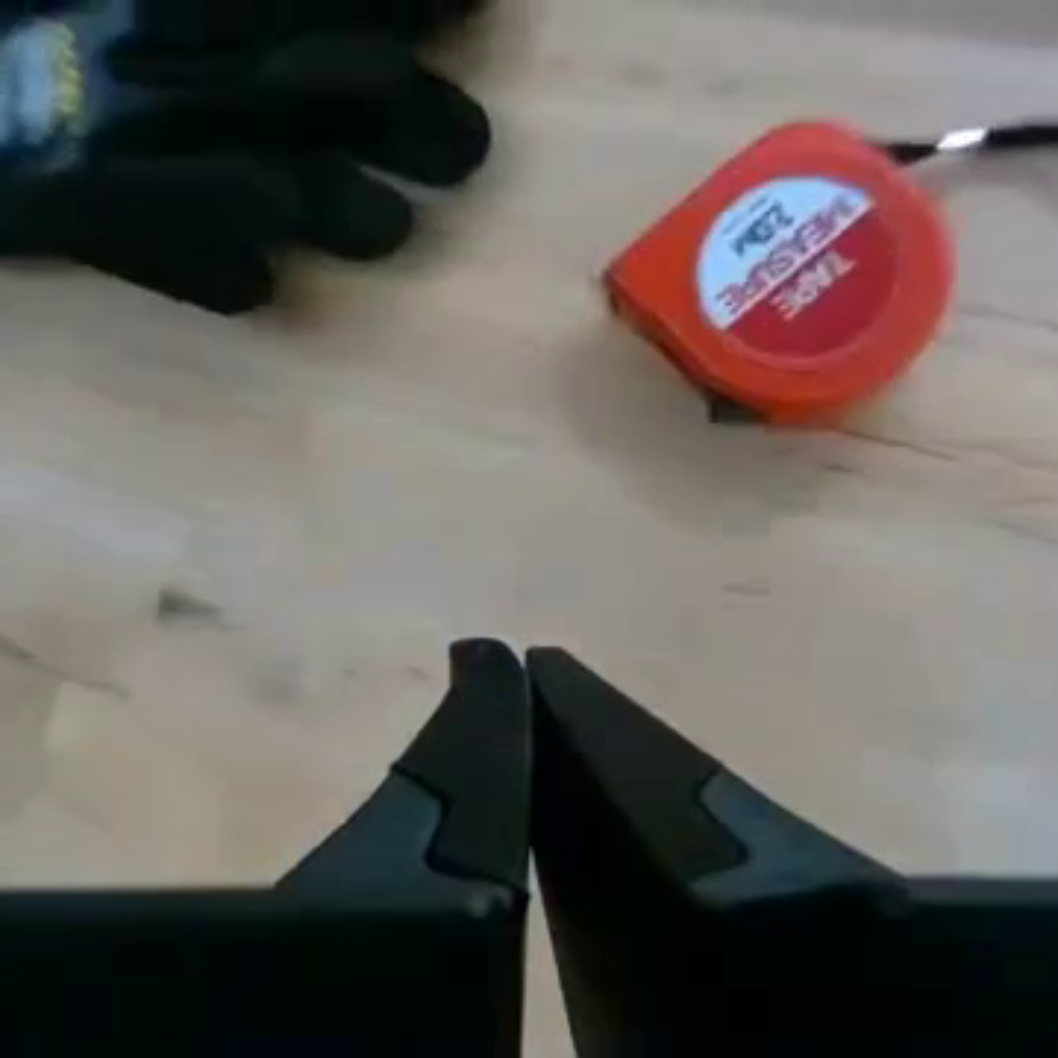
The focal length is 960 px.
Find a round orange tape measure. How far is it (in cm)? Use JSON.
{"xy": [783, 283], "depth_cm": 19.7}
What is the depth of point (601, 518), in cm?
22.4
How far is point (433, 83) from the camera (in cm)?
22.9
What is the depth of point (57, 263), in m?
0.27
